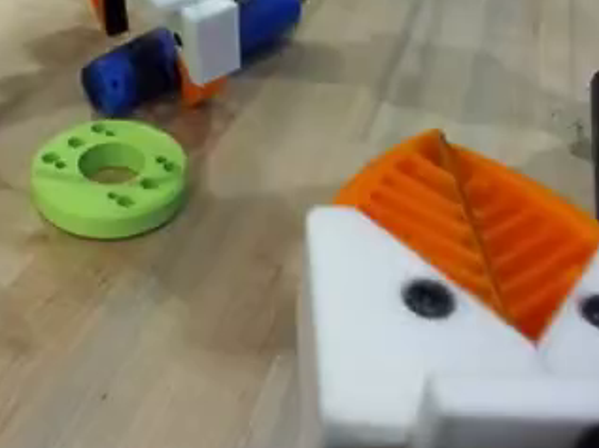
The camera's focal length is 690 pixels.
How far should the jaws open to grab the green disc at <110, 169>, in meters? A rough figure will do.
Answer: Best guess: 0.08 meters.
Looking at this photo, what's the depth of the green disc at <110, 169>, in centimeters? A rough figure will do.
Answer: 42 centimeters or so.
